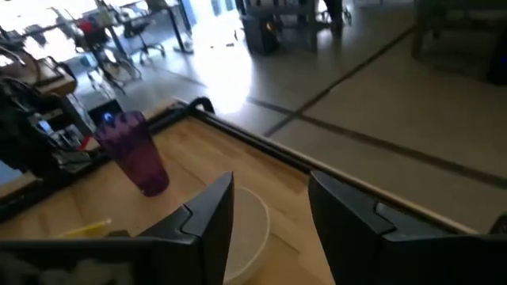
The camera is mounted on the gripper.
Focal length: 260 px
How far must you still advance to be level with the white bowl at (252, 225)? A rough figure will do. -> 23 cm
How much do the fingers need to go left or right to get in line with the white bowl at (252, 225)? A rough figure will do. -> left: 1 cm
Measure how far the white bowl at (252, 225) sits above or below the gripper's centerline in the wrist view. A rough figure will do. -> down: 21 cm
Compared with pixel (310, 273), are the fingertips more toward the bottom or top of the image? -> top
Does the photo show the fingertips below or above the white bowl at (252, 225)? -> above
